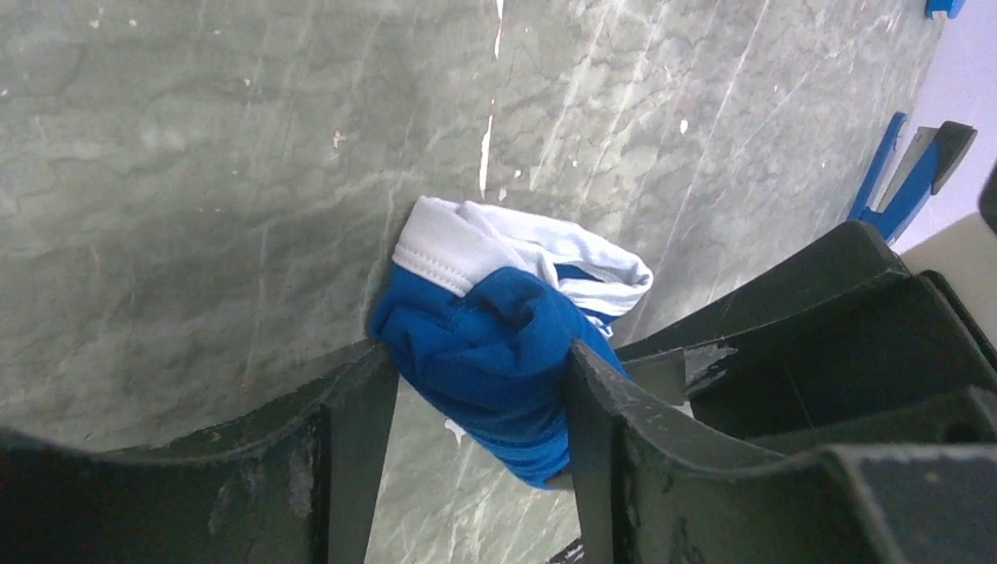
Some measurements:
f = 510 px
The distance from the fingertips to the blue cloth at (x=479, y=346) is 0.013 metres.
